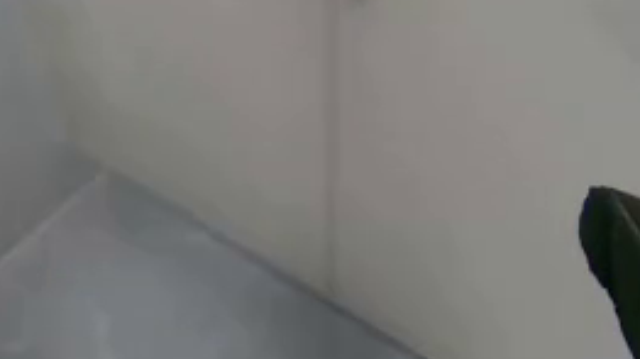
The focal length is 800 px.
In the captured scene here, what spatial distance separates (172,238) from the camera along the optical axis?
107.4 centimetres

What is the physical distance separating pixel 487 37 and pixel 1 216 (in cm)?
73.5

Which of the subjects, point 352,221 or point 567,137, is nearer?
point 567,137

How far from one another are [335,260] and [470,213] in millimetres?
220

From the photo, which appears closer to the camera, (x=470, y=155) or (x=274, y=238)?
(x=470, y=155)

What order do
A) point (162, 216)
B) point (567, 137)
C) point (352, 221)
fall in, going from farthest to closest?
point (162, 216), point (352, 221), point (567, 137)

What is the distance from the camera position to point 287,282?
102.9cm

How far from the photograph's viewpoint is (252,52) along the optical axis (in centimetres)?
68.0

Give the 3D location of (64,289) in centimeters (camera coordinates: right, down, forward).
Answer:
(-34.0, 14.6, 102.8)

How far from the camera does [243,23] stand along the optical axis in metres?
0.660

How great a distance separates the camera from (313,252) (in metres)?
0.861

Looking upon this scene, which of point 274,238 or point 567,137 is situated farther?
point 274,238

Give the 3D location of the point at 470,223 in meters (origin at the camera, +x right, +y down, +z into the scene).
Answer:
(0.120, 0.037, 0.670)

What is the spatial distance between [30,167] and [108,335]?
250mm

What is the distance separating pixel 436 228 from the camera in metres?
0.700

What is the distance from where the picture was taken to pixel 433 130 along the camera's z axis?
61.8 cm

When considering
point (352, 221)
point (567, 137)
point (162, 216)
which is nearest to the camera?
point (567, 137)

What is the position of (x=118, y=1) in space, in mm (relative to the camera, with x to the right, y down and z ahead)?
(-191, -168, 749)

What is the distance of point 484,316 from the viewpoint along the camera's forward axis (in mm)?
756

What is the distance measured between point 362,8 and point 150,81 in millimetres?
322

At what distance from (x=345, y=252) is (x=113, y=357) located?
1.151 ft

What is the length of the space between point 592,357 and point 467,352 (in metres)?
0.151

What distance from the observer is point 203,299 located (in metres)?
1.018
